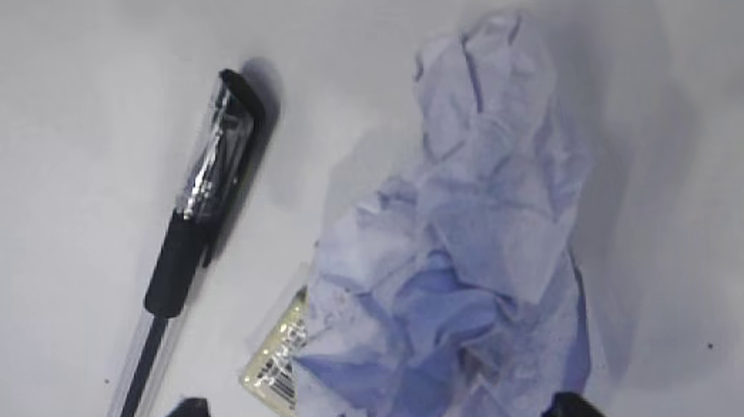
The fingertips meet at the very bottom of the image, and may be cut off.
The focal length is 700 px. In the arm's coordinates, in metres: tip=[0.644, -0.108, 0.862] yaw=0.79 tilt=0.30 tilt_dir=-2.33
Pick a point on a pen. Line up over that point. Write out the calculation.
Pen: at (204, 204)
Where the gripper would land: (374, 415)
Offset right in the picture ≈ -0.061 m
Offset up in the picture ≈ 0.014 m
Picture right, in the arm's axes = (cos(yaw), sin(yaw)) = (cos(0.79), sin(0.79)) = (0.704, 0.710)
Picture up, in the arm's axes = (-sin(yaw), cos(yaw)) = (-0.710, 0.704)
Move = offset right × picture right + offset up × picture up = -0.061 × (0.704, 0.710) + 0.014 × (-0.710, 0.704) = (-0.053, -0.033) m
New position = tip + move = (0.644, -0.108) + (-0.053, -0.033) = (0.591, -0.141) m
Distance to move = √((-0.053)² + (-0.033)²) = 0.062 m
Lined up before the move (within 0.02 m)? 0.062 ≥ 0.02, so no
